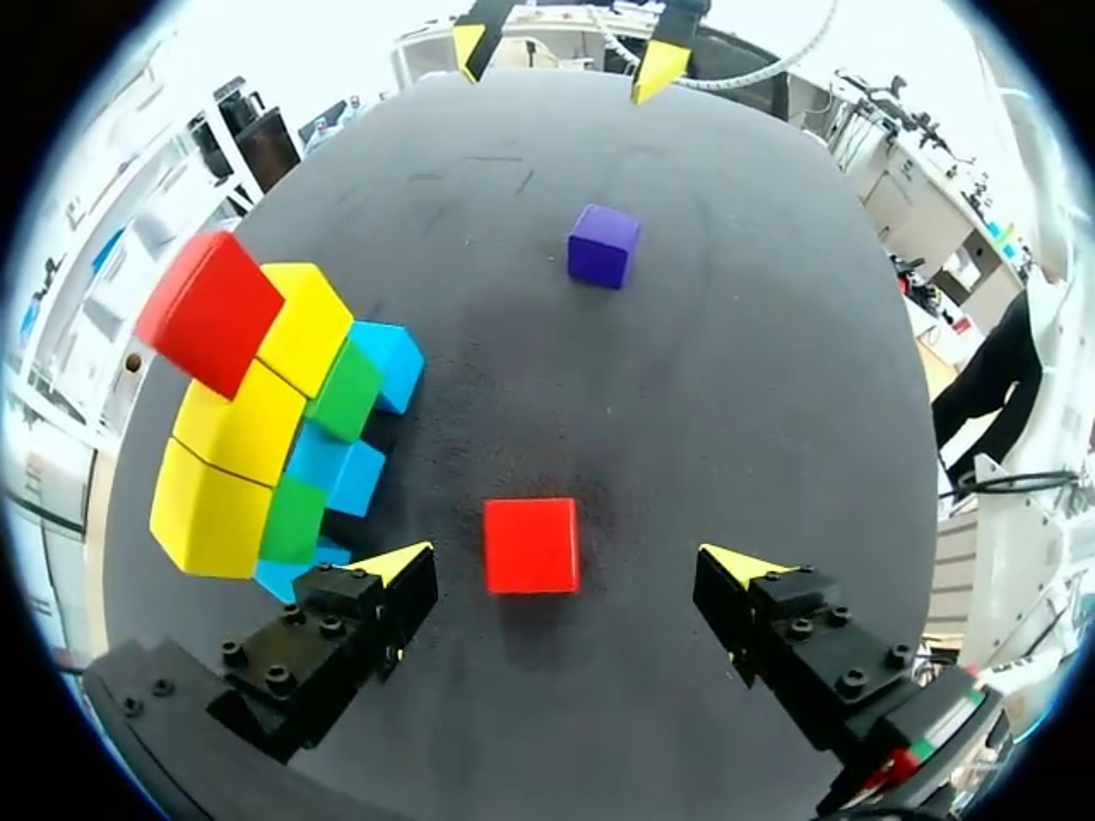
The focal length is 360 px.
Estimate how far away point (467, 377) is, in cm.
16.4
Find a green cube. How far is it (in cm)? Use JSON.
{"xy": [339, 409], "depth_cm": 10.5}
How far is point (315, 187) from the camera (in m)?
0.244
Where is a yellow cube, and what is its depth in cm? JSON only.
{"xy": [310, 329], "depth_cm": 8.2}
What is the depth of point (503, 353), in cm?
16.9
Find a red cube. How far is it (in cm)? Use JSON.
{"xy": [531, 531], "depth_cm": 11.1}
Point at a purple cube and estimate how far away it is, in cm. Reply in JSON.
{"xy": [603, 243], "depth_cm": 15.9}
